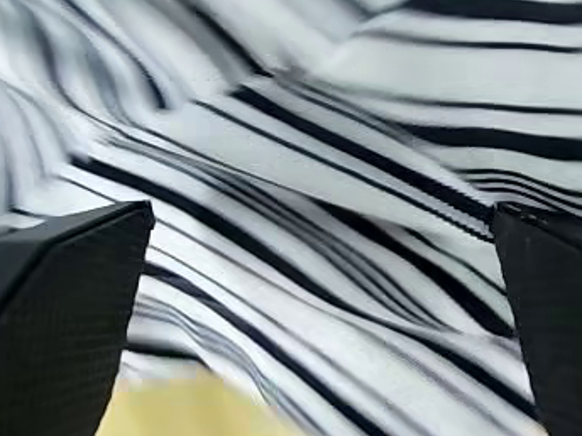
Question: Taking the point at (x=22, y=242) as the reference, how far behind it is the point at (x=115, y=284) in depth?
Answer: 20 mm

Question: Range to the point at (x=198, y=352)?
a. 135 mm
b. 71 mm
c. 257 mm
Answer: a

Question: Distance from camera: which is greater, the point at (x=283, y=256) or the point at (x=564, y=127)?
a. the point at (x=564, y=127)
b. the point at (x=283, y=256)
Answer: b

Question: Give an estimate of the distance between the point at (x=283, y=256) and the point at (x=564, y=127).
a. 134 mm
b. 281 mm
c. 590 mm
d. 64 mm
Answer: d

Question: Depth estimate for the point at (x=43, y=76), please.
a. 44 mm
b. 26 mm
c. 120 mm
d. 72 mm
Answer: c

Question: How far off is the point at (x=171, y=239) from whoever took this picture?
a. 31 mm
b. 15 mm
c. 128 mm
d. 63 mm
Answer: c

